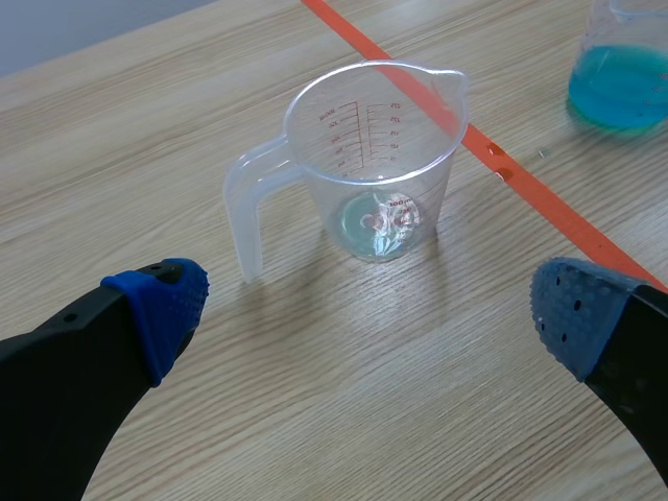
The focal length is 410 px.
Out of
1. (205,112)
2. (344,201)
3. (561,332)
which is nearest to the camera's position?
(561,332)

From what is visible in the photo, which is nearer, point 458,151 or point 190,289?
point 190,289

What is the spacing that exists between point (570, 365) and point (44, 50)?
702 mm

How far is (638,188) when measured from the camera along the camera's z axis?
27.3cm

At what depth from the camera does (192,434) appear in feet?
0.73

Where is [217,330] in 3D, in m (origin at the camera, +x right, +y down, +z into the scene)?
(-0.075, 0.045, 0.255)

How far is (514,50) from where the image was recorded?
1.219 ft

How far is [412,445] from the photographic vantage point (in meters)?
0.21

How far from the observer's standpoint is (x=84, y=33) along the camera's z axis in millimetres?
549

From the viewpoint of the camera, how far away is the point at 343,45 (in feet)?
1.34

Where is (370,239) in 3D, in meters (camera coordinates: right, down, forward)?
(0.019, -0.011, 0.243)

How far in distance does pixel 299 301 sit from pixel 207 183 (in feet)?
0.44

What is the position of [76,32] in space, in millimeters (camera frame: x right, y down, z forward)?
(-355, -308, 551)

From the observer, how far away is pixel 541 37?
37.7 centimetres

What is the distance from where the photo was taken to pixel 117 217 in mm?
317

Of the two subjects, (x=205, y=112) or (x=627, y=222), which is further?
(x=205, y=112)

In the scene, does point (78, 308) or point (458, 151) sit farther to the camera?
point (458, 151)

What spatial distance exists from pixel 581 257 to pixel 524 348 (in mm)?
73

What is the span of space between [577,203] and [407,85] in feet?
0.47

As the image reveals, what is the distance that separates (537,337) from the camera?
228 mm

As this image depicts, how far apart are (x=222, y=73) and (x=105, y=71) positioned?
0.14 meters

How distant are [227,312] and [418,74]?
181 millimetres

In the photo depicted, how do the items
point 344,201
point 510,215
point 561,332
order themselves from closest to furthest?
point 561,332 → point 344,201 → point 510,215
